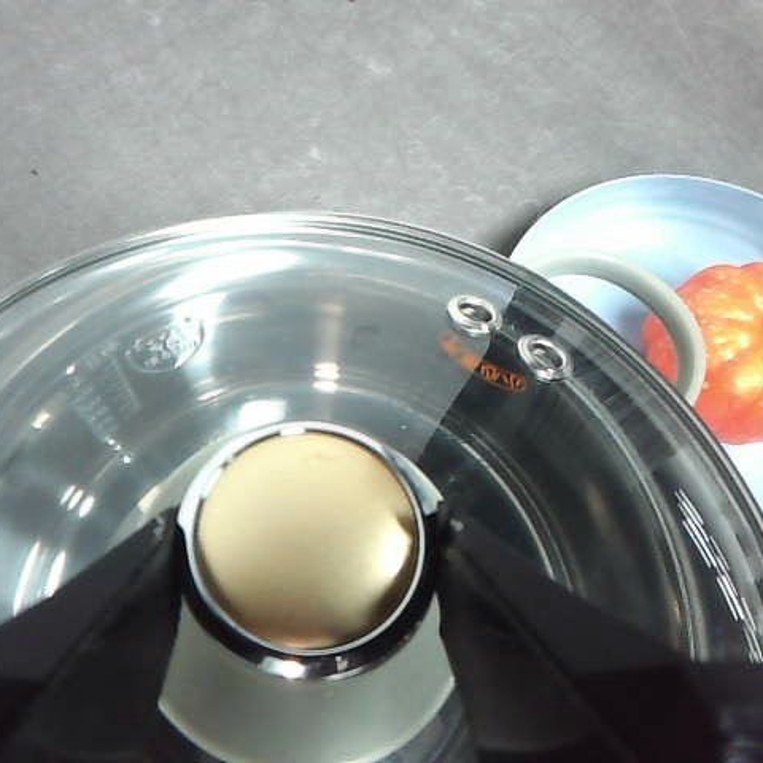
> Which direction in the image, down or up, should the lid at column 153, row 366 be moved toward the plate at column 679, row 223?
up
> Does sliding the plate at column 679, row 223 across to the lid bring it closer to the camera or take it farther from the camera?
closer
> Taking the lid as the reference point, is the plate at column 679, row 223 to the right or to the left in the picture?
right
